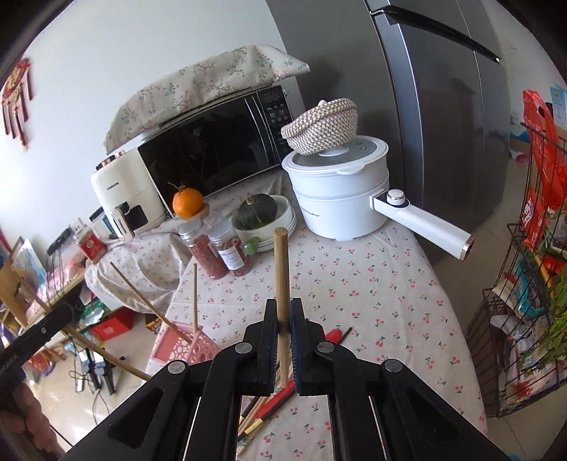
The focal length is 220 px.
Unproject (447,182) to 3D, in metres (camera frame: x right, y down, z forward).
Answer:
(0.457, -0.190, 0.470)

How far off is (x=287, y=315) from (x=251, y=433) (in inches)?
10.32

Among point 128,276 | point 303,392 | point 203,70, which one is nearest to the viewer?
point 303,392

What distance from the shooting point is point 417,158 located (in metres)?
0.420

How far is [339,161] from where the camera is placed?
1.278 feet

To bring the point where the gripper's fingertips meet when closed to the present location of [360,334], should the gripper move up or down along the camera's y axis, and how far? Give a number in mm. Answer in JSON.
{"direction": "down", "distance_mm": 97}

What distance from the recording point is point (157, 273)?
2.247 ft

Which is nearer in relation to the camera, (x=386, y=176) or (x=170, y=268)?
(x=386, y=176)

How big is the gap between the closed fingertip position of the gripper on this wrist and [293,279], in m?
0.315

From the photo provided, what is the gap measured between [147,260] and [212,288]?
33.8 centimetres

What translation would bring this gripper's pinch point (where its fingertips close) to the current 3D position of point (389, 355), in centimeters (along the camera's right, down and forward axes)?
(15.1, 11.9, 13.7)

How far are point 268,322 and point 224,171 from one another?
1.933ft

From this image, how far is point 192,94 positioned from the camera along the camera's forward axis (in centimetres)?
42.3

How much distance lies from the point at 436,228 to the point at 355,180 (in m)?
0.166

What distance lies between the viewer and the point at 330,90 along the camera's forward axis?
57.7cm

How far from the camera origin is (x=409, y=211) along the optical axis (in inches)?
12.96

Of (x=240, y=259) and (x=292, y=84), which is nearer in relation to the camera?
(x=240, y=259)

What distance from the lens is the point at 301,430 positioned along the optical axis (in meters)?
0.219

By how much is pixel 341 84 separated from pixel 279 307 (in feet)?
2.263

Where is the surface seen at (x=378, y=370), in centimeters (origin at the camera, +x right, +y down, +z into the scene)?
(3.6, 4.7, 6.9)

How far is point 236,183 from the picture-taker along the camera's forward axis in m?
0.667

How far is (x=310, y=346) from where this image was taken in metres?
0.084

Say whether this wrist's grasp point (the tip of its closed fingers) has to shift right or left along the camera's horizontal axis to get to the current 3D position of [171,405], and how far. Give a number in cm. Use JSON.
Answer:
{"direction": "left", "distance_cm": 3.6}

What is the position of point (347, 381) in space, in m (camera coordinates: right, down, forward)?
(0.021, 0.044, 0.061)

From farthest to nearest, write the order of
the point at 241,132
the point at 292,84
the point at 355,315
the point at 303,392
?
the point at 292,84 > the point at 241,132 > the point at 355,315 > the point at 303,392

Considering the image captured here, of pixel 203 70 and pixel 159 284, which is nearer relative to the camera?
pixel 203 70

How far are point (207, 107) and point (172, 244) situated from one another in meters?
0.434
